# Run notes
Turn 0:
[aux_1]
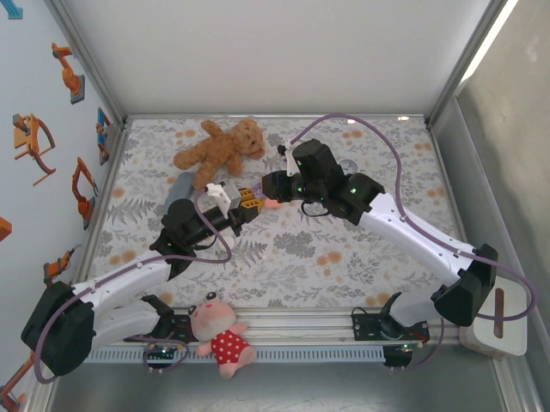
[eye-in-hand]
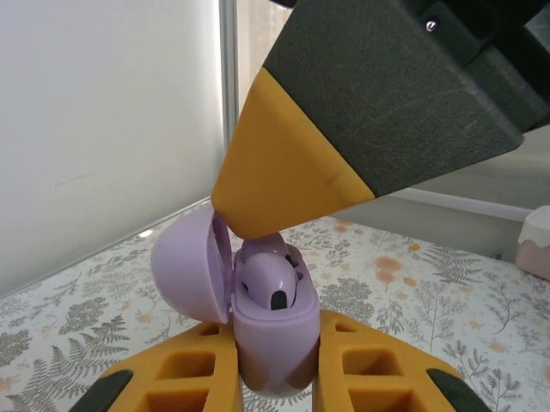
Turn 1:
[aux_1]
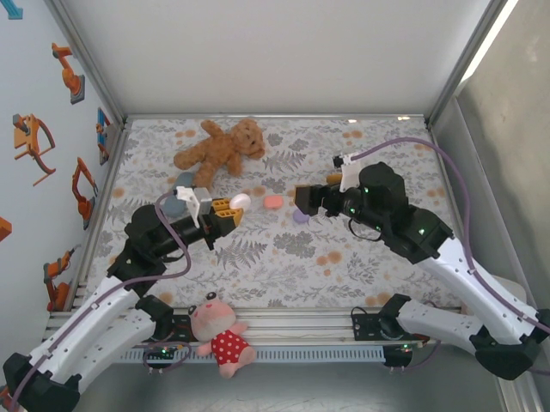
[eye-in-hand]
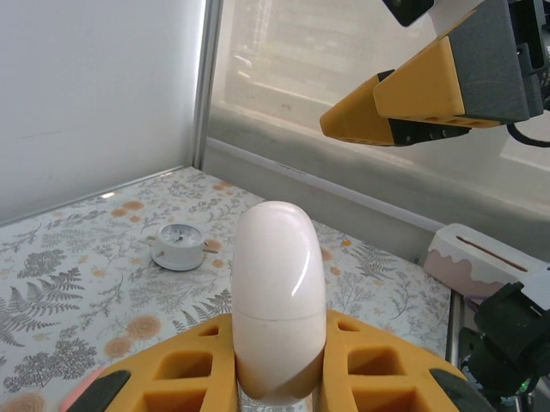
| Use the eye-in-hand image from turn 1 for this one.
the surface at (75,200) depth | 27 inches |
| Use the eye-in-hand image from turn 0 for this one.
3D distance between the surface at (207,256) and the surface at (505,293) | 23 inches |
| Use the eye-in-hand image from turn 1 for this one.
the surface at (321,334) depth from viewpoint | 3 inches |
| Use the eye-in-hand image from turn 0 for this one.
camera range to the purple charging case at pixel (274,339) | 3 inches |
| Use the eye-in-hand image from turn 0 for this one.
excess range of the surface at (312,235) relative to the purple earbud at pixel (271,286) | 24 inches |
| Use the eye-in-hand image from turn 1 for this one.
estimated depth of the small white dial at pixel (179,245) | 21 inches |
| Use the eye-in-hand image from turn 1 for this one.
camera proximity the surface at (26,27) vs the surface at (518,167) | the surface at (26,27) |
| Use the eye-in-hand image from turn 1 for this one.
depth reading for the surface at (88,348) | 16 inches |
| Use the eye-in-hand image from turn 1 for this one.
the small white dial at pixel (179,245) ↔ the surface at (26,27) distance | 17 inches |
